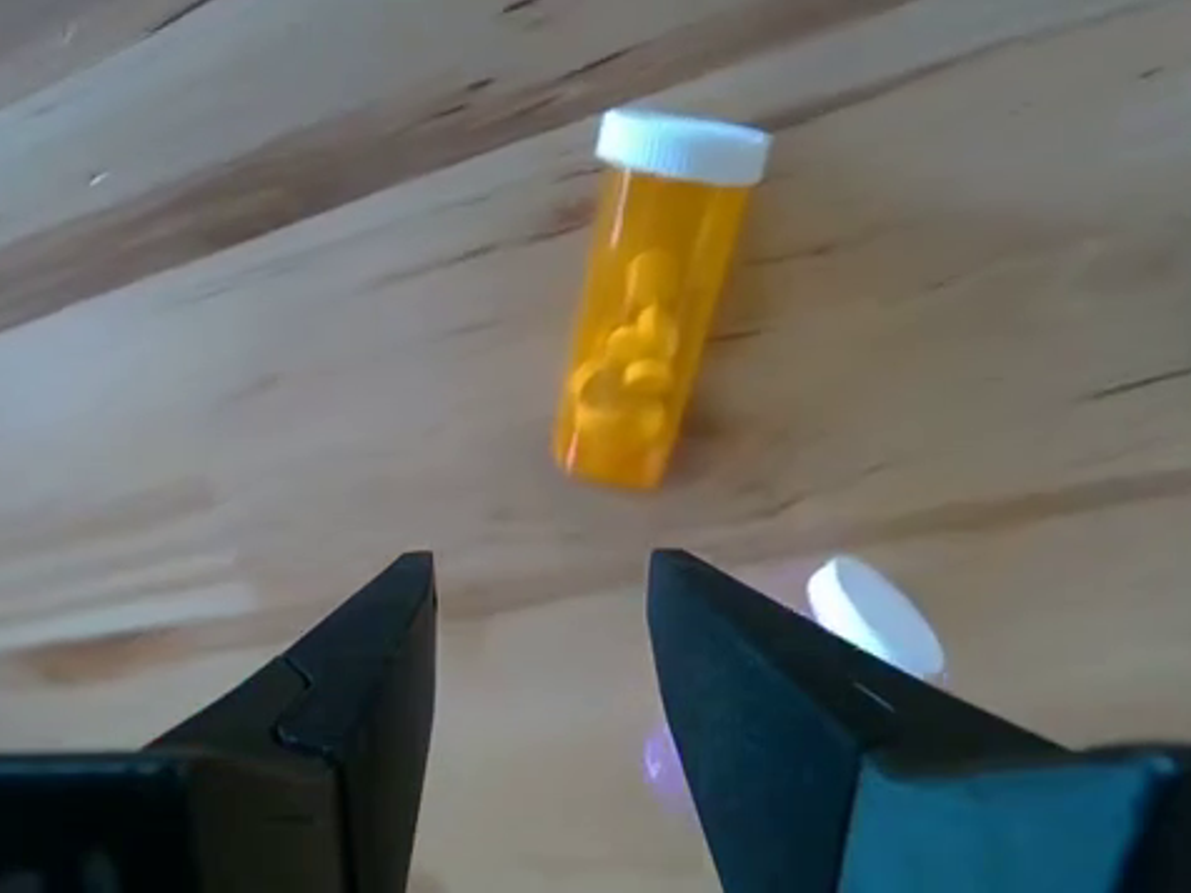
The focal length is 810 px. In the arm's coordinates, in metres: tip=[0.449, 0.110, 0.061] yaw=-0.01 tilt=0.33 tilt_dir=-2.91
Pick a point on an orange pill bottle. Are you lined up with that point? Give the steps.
Orange pill bottle: pixel (646, 331)
Going straight down, the gripper lands at: (620, 437)
Error right in the picture ≈ 0.004 m
Error up in the picture ≈ 0.021 m
Picture right, in the arm's axes = (cos(yaw), sin(yaw)) = (cos(-0.01), sin(-0.01)) = (1.000, -0.010)
Picture up, in the arm's axes = (-sin(yaw), cos(yaw)) = (0.010, 1.000)
Move = error right × picture right + error up × picture up = 0.004 × (1.000, -0.010) + 0.021 × (0.010, 1.000) = (0.004, 0.021) m
Goal = tip + move = (0.449, 0.110) + (0.004, 0.021) = (0.453, 0.131) m
Length of the move = √(0.004² + 0.021²) = 0.021 m
Lined up (within 0.02 m)? 0.021 ≥ 0.02, so no
